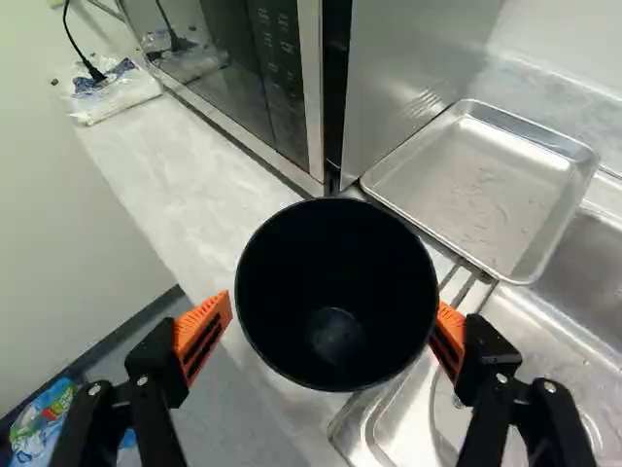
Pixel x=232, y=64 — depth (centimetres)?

25.5 centimetres

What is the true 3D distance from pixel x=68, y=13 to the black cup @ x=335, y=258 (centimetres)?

78.3 centimetres

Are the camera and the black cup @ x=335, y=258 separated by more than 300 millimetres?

No

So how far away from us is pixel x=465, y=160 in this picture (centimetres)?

38.4 centimetres

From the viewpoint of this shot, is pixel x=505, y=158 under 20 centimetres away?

No

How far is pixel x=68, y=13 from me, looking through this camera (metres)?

0.447 metres

